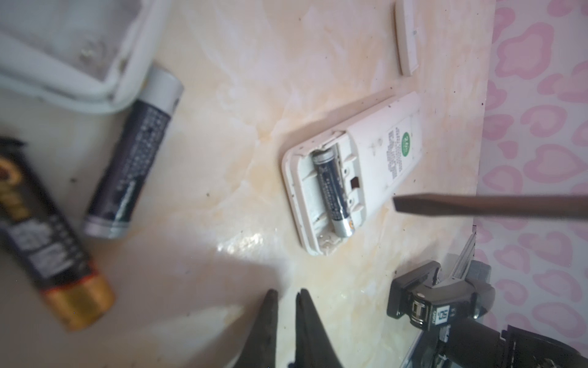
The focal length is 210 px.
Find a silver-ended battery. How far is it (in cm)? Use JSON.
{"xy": [134, 159], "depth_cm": 5.2}
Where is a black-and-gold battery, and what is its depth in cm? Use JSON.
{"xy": [48, 242], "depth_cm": 4.4}
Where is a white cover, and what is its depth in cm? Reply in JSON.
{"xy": [407, 35], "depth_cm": 15.3}
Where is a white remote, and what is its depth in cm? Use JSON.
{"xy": [375, 152], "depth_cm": 10.9}
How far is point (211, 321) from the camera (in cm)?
7.9
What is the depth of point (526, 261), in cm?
46.3
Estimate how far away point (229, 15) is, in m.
0.07
